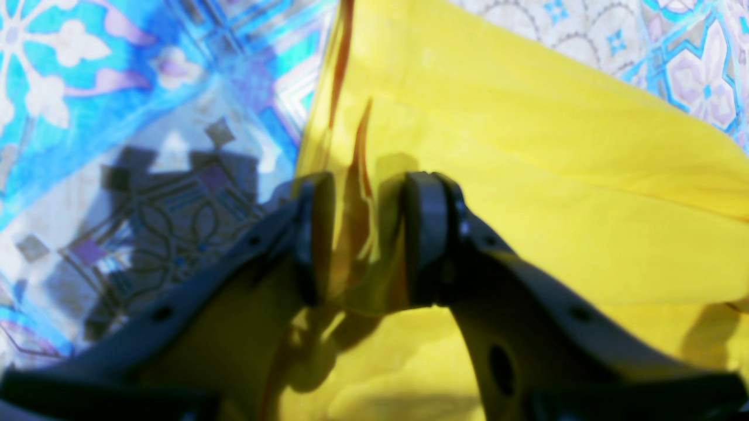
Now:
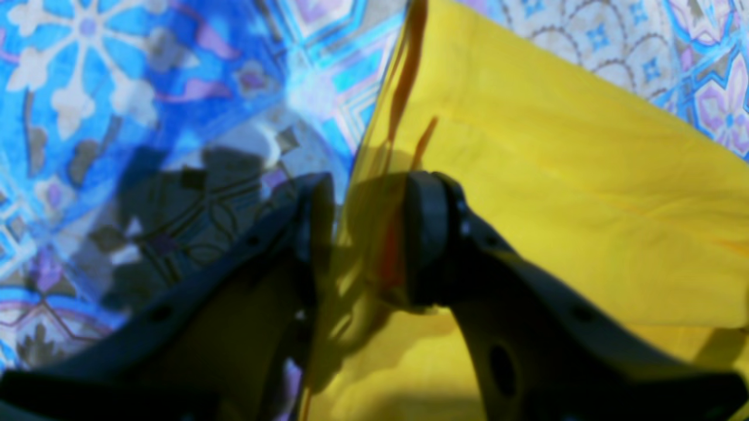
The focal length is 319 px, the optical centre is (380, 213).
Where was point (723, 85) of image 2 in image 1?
[698, 55]
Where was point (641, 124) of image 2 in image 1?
[606, 99]
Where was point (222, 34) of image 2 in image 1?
[134, 19]
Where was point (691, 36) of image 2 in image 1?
[660, 4]
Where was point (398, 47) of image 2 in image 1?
[334, 25]
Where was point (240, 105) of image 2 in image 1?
[161, 96]
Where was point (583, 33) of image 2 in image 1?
[539, 6]
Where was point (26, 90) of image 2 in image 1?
out of view
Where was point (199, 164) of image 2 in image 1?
[120, 163]
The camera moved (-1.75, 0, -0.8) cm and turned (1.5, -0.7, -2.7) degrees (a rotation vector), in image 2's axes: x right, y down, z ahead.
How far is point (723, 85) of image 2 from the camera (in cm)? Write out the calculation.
In image 1: (698, 55)
Lens distortion: too large to triangulate
Depth ≈ 16.8 cm
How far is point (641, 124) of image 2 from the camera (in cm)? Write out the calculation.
In image 1: (606, 99)
Lens distortion: small
Corrected for the turn = (606, 99) rotated by (-1.5, 0.7, 2.7) degrees = (615, 118)
Shift in x = 615 - 641 = -26 px
Pixels from centre = 615 - 380 = 235 px
Depth = (focal length · move right - pixels from centre · move ahead) / shift = (319 · (-1.75) - 235 · (-0.8)) / (-26) = (-558.25 - (-188)) / (-26) = -370.25 / (-26) = 14.2 cm
